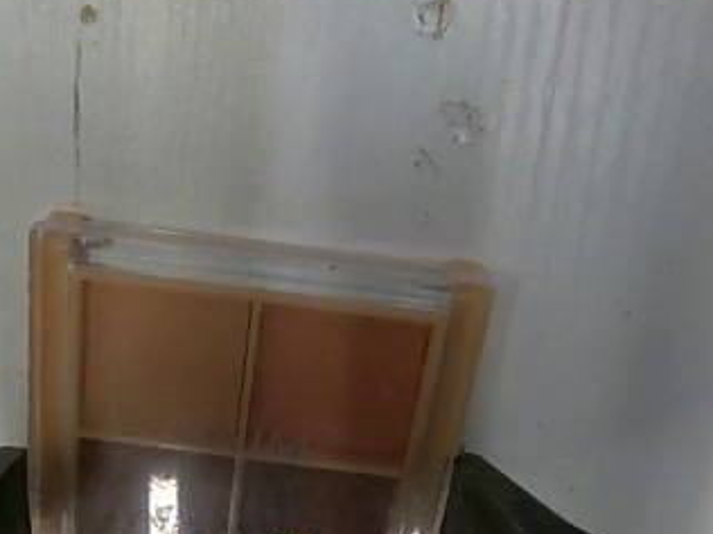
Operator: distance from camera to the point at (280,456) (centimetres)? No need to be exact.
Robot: About 14 centimetres
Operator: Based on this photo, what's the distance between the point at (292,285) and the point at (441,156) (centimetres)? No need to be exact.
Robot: About 3 centimetres
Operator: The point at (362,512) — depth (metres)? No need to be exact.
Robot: About 0.15 metres
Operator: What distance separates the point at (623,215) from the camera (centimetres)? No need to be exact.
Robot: About 14 centimetres
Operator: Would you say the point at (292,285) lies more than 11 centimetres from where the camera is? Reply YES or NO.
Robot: YES
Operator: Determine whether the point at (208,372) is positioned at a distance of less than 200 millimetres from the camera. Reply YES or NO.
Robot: YES
